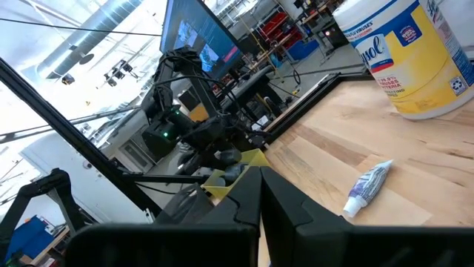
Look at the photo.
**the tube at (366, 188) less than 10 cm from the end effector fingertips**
no

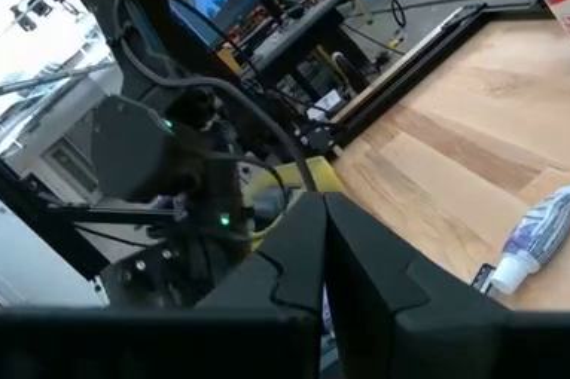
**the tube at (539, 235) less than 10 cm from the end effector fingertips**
no

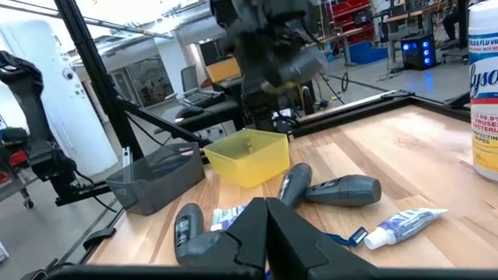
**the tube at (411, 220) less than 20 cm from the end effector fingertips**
no

